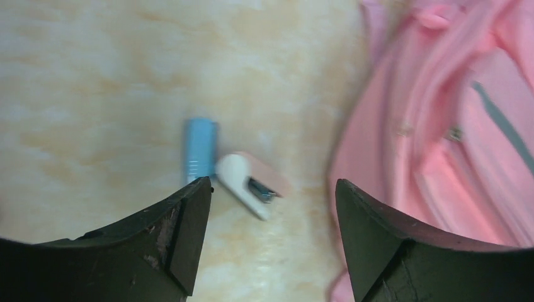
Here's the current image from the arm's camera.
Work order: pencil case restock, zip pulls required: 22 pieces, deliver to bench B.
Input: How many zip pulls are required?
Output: 22 pieces
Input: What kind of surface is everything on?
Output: A pale beige, mottled surface
Input: How far are the gripper fingertips from the point @ 252,185?
Output: The point @ 252,185 is 8.2cm away.
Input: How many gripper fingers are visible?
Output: Two
Input: By how much, and which way, is the blue stick @ 200,148 off to the side of the gripper?
Output: Looks like 5.9cm left.
Input: Distance the end effector must still advance to draw even with the blue stick @ 200,148?
Output: Something like 6.5cm.
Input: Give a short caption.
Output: Gripper reaching toward small items near a pink bag
